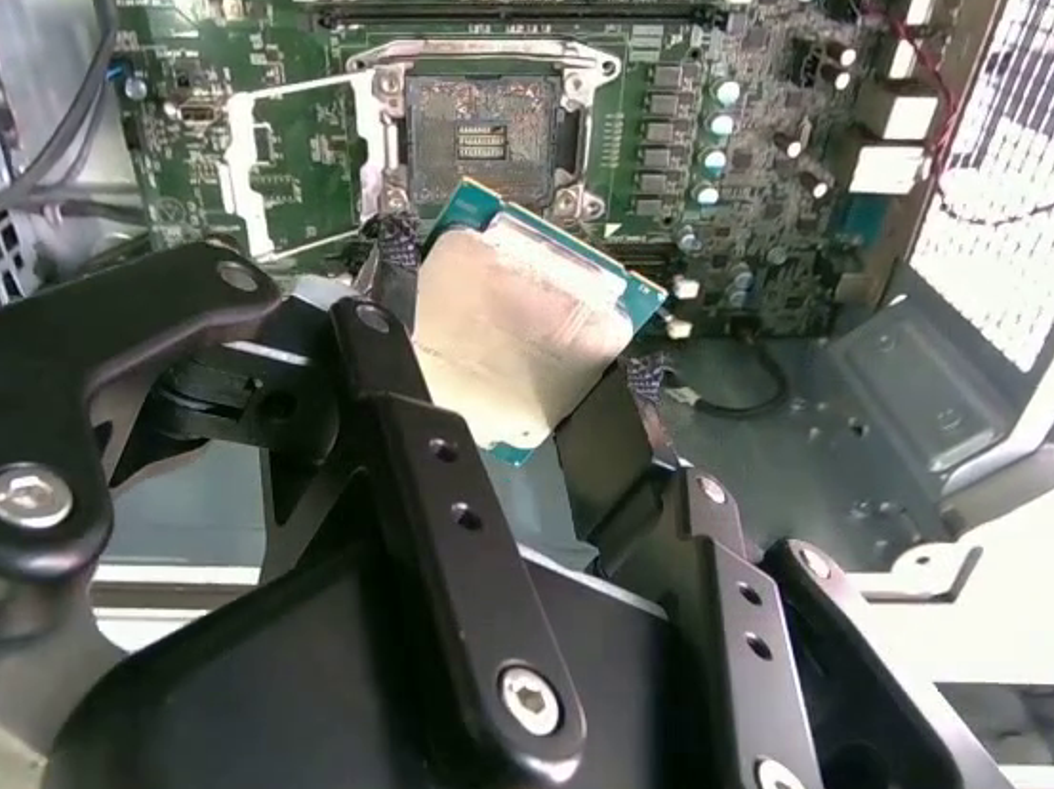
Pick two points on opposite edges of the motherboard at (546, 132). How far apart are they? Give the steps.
Real span ≈ 30.3 cm
Endpoints: (126, 132), (934, 132)
Span in the image = 934 − 126 = 808 px
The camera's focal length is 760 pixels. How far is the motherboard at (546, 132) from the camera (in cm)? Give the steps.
Distance from the camera = focal length × real span / span in the image = 760 × 30.3 / 808 = 28.5 cm
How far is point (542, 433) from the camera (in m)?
0.16
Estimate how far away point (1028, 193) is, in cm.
22.6
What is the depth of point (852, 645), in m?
0.10
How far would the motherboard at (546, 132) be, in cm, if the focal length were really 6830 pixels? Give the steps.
Distance from the camera = focal length × real span / span in the image = 6830 × 30.3 / 808 = 256.1 cm
